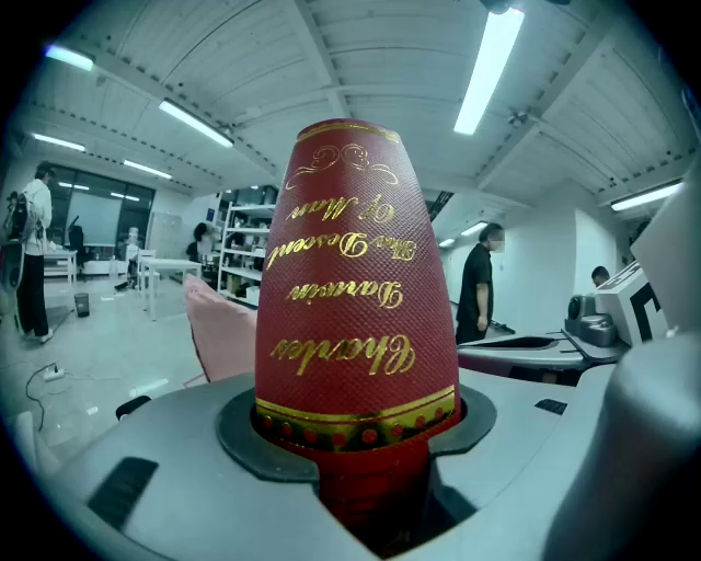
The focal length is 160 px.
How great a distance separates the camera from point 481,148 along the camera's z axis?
146.4 cm

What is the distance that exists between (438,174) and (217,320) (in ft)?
10.427

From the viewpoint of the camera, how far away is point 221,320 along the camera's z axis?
451 mm

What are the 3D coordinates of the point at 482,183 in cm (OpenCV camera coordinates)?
(197.6, -147.3, 193.3)

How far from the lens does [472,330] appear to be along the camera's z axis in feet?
3.579

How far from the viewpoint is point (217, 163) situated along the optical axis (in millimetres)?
2437

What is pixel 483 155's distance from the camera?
1.554 metres

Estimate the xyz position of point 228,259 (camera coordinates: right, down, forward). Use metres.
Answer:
(-2.417, -0.404, 2.767)

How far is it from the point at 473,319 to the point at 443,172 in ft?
7.932

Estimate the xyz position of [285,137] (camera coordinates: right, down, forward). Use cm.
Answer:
(-100.7, -212.8, 191.9)

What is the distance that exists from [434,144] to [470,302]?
6.789ft

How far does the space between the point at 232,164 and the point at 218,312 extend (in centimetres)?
385.5

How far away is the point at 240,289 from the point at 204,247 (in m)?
3.554

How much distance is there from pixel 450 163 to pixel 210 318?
311.1 cm

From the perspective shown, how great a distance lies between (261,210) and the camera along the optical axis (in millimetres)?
2645

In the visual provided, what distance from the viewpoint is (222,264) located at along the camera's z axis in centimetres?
278.4

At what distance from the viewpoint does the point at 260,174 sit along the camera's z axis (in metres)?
2.902

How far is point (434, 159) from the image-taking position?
1997mm
